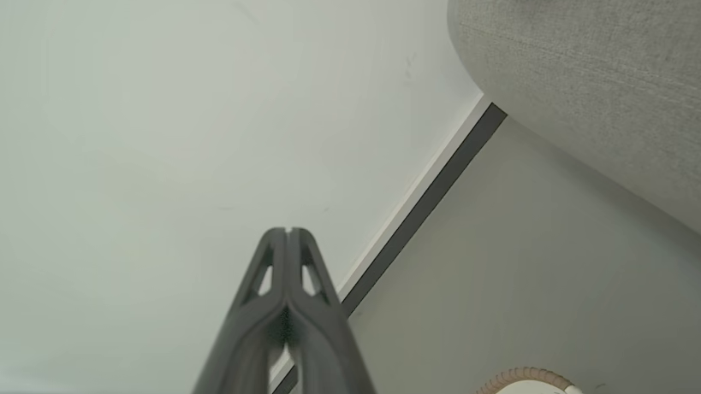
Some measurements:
**Question:** Let me know the depth of point (222, 210). Give it in centimetres. Digits only.
**Answer:** 75.2

**Question:** Looking at this photo, is point (402, 0) or point (571, 29) farther from where the picture was taken?
**Answer:** point (402, 0)

**Question:** In three-dimensional space, how far apart are point (222, 210) and point (227, 66)? Give it in centimetres. Digits only.
**Answer:** 26.0

**Question:** If you stretched a string from point (402, 0) straight to point (610, 82), how long would it be? Give it in centimetres. Digits only.
**Answer:** 46.5

**Question:** Depth of point (227, 66) from the viewer? Give it in centimetres. Digits only.
**Answer:** 63.3

**Question:** depth from camera for point (610, 82)
Give it in centimetres. Digits only.
**Answer:** 25.1

**Question:** what is distance of point (191, 364) to the camera
Give it in centimetres. Digits only.
**Answer:** 93.3

**Question:** What's the camera depth reading for point (44, 38)? Give it in centimetres. Digits only.
**Answer:** 55.3

